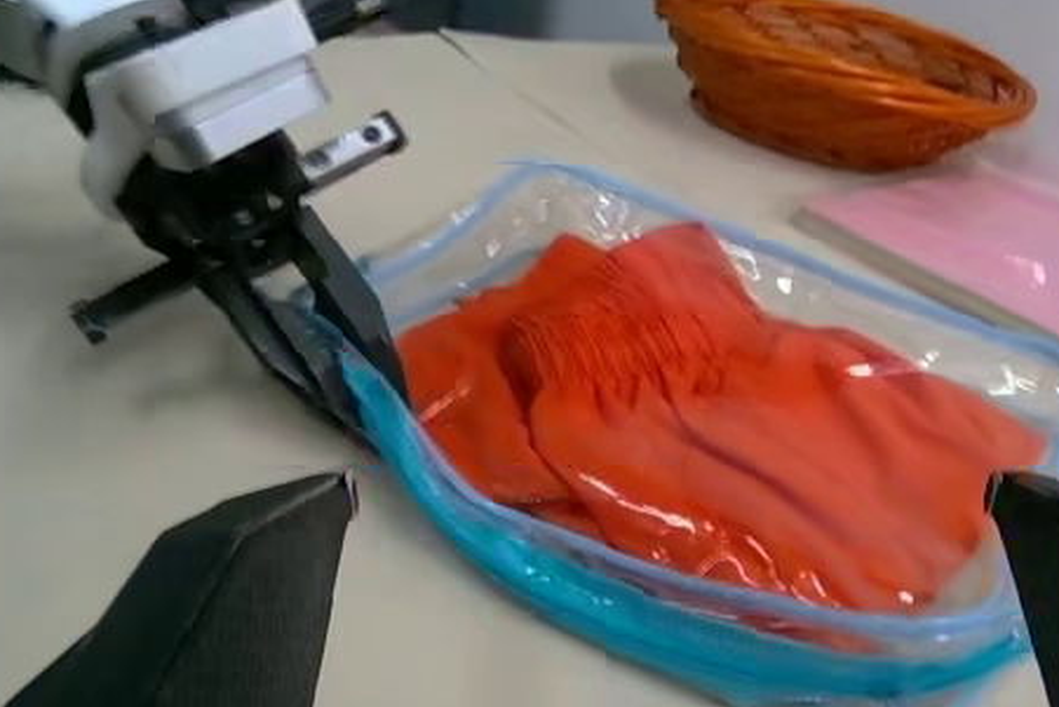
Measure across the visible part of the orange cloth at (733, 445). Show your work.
Physical size ≈ 18.8 cm
Edge pixels: (484, 294), (951, 578)
Apparent size = √((951 − 484)² + (578 − 294)²) = 547 px
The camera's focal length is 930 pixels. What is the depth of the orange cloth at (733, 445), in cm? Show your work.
Depth = focal length × physical size ÷ apparent size = 930 × 18.8 ÷ 547 = 32.0 cm
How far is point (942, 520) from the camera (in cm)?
29.8
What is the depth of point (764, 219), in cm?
55.1
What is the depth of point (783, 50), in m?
0.590
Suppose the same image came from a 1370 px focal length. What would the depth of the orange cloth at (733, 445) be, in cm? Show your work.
Depth = focal length × physical size ÷ apparent size = 1370 × 18.8 ÷ 547 = 47.1 cm
